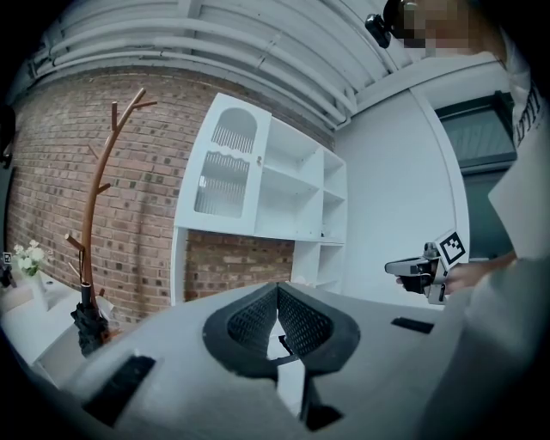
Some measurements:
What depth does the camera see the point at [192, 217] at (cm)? 40.6 centimeters
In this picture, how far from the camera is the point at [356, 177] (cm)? 116.0 centimeters
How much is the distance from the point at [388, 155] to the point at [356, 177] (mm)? 372 millimeters
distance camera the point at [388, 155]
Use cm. 89.3 centimeters
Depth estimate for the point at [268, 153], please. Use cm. 85.1 centimeters
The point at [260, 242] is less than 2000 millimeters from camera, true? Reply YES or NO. YES
